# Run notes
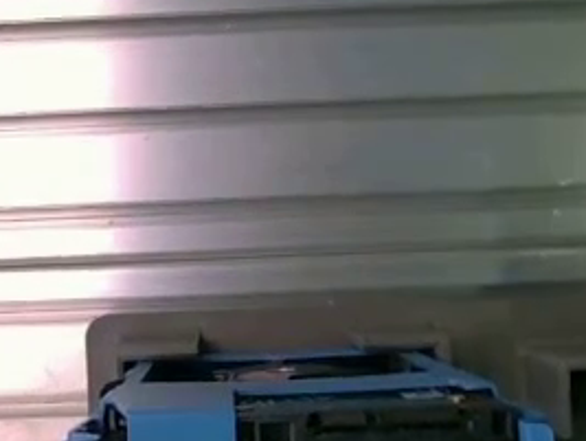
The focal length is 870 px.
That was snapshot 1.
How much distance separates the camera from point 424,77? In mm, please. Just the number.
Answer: 372
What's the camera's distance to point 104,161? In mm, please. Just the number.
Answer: 361
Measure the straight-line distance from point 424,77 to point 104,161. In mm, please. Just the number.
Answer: 139
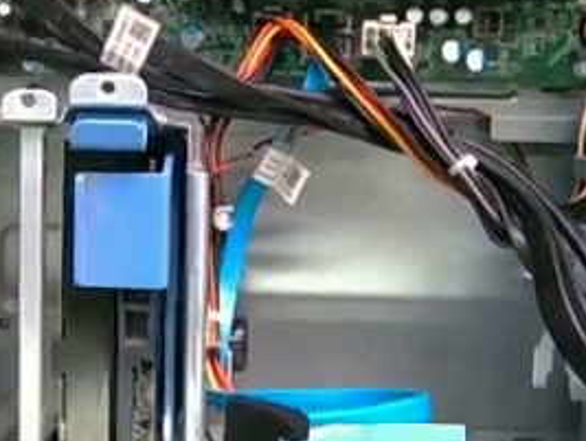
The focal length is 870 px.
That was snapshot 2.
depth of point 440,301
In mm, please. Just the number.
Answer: 363
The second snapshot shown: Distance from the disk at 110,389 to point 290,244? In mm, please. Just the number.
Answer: 162
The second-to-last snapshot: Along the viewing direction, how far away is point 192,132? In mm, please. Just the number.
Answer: 364
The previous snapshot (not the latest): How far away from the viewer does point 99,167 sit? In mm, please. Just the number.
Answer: 361
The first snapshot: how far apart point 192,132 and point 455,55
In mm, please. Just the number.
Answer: 115
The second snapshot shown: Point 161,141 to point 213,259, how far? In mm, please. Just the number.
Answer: 87
